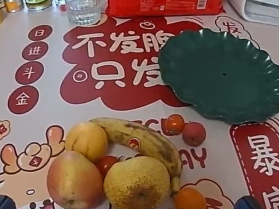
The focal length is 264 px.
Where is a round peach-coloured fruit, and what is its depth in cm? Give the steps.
Pixel: (87, 139)
Edges: (69, 130), (107, 150)
Span in the image = sqrt((107 - 69)^2 + (150 - 130)^2) = 43 px
Physical span: about 5.3 cm
Depth = focal length * physical span / span in the image = 264 * 5.3 / 43 = 32.5 cm
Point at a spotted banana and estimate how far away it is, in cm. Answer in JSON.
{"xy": [145, 142], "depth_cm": 33.3}
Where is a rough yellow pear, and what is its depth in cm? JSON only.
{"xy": [136, 184], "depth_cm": 26.2}
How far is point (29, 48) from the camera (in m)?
0.51
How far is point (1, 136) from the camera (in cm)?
37.4
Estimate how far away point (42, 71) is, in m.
0.46
